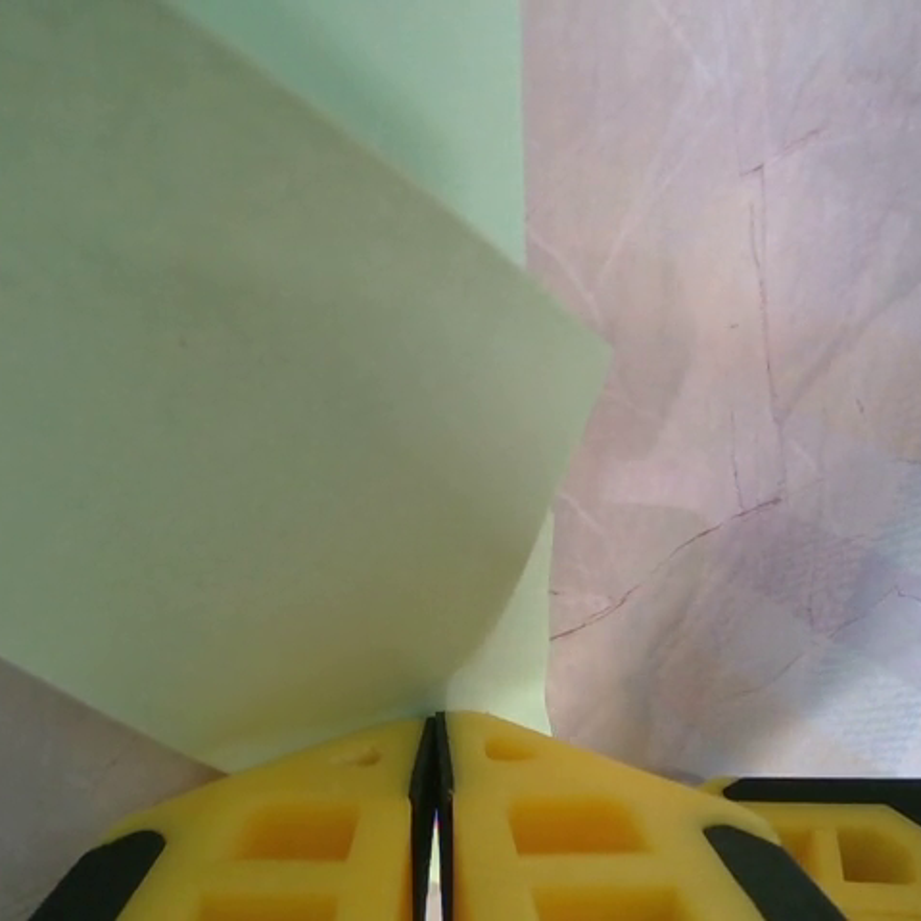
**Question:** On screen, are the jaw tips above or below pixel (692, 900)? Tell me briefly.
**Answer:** The jaw tips appear above pixel (692, 900) in the image.

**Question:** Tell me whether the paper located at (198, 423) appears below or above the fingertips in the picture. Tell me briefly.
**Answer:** In the picture, the paper located at (198, 423) is above the fingertips.

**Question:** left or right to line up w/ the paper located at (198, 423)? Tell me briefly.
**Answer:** To bring the tool in line with the paper located at (198, 423), nudge it left.

